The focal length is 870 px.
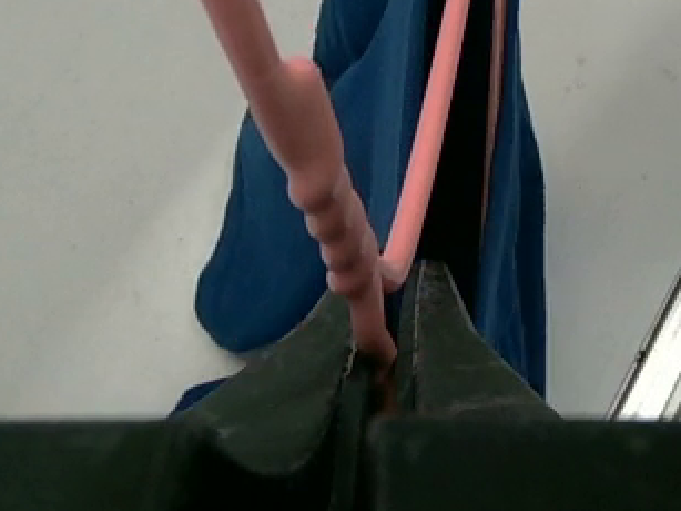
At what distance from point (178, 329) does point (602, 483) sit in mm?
478

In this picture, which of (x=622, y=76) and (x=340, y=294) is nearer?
(x=340, y=294)

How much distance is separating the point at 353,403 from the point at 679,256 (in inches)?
16.65

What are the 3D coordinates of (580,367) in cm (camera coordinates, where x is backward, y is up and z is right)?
(-46.4, -6.0, 12.9)

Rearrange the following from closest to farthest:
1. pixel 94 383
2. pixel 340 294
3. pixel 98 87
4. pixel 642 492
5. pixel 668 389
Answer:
pixel 642 492 → pixel 340 294 → pixel 668 389 → pixel 94 383 → pixel 98 87

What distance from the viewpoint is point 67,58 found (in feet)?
1.82

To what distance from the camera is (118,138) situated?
0.54m

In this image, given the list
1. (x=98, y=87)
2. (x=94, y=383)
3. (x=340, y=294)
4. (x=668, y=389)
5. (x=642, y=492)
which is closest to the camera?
(x=642, y=492)

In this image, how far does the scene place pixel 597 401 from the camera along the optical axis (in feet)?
1.50

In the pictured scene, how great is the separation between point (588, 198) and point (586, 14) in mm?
121

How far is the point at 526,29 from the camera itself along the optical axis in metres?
0.52

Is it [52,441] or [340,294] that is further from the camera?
[340,294]

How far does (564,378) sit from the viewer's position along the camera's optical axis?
46.4 centimetres

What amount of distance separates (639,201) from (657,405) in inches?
4.48

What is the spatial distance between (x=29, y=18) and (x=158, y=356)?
239 millimetres

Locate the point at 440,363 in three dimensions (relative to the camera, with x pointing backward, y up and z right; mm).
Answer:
(-97, -12, 11)

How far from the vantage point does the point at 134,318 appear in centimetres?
50.4

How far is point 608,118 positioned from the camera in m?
0.50

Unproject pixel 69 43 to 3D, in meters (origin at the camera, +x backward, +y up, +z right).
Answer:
(-0.558, 0.134, -0.169)

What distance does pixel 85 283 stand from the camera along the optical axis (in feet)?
1.69

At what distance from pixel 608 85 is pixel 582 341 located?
15.5 centimetres

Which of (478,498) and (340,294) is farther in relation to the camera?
(340,294)

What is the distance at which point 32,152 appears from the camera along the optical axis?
0.54 meters
